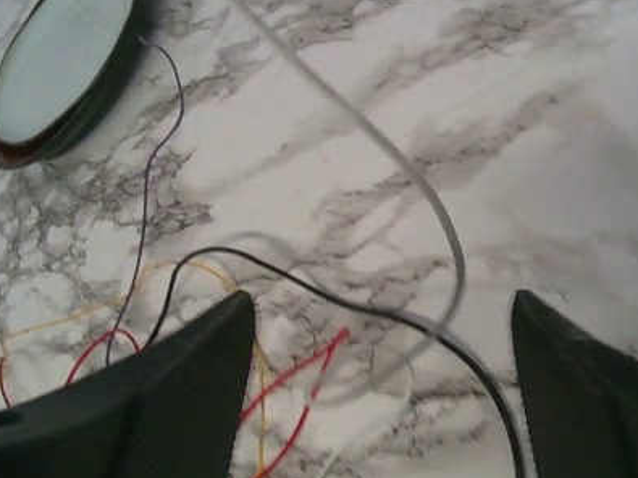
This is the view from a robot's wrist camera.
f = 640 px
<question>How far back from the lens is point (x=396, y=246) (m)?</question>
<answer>Approximately 0.258 metres.</answer>
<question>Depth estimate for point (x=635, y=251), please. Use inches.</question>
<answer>Close to 7.6 inches.</answer>
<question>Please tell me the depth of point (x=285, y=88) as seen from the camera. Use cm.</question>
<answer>Depth: 34.7 centimetres.</answer>
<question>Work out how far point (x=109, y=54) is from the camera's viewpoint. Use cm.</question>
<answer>I'd estimate 46.0 centimetres.</answer>
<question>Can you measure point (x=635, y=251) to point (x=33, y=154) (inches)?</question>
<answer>Best guess: 16.3 inches.</answer>
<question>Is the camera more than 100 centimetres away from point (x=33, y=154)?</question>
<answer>no</answer>
